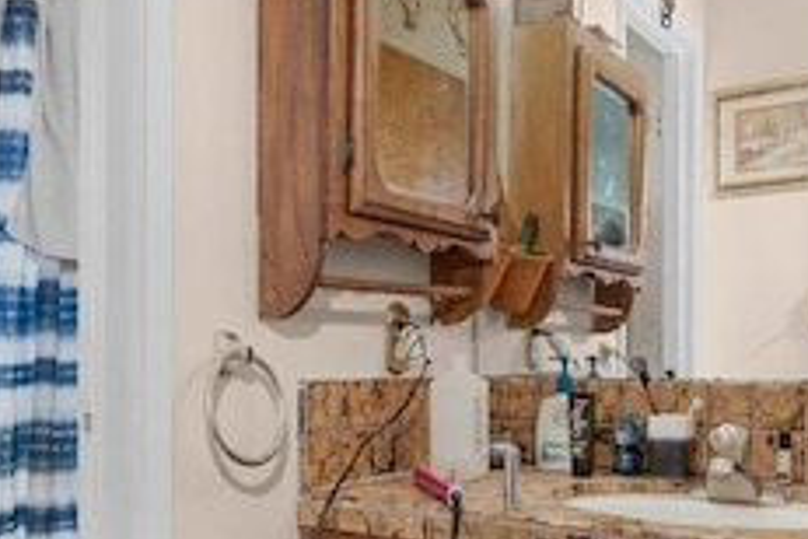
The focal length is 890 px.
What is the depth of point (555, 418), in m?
1.725
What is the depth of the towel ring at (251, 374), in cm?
131.0
